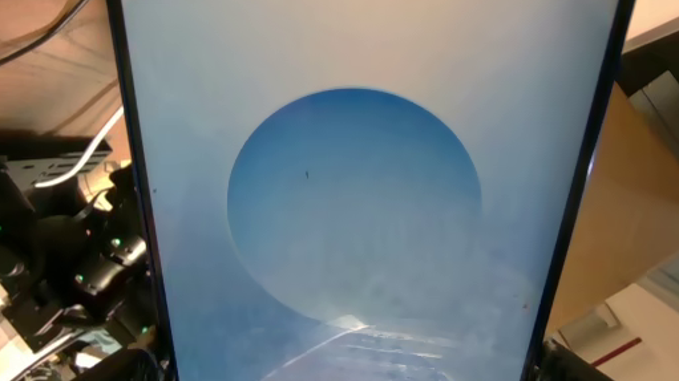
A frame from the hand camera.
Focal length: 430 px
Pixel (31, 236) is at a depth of 41.8 cm.
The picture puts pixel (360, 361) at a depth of 9.2 cm.
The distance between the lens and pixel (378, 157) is 7.7 cm.
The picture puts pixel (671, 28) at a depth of 63.6 cm.
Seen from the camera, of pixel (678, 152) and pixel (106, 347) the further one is pixel (678, 152).
